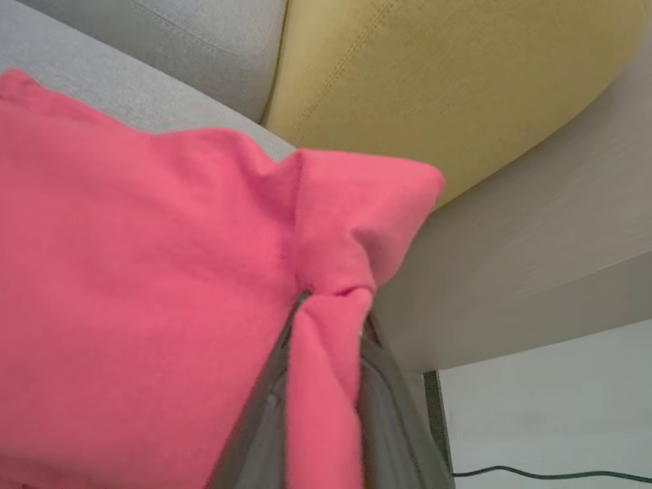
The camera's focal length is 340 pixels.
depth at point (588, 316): 19.1 inches
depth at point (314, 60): 16.3 inches
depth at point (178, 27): 15.7 inches
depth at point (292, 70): 17.7 inches
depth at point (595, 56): 14.3 inches
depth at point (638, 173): 14.7 inches
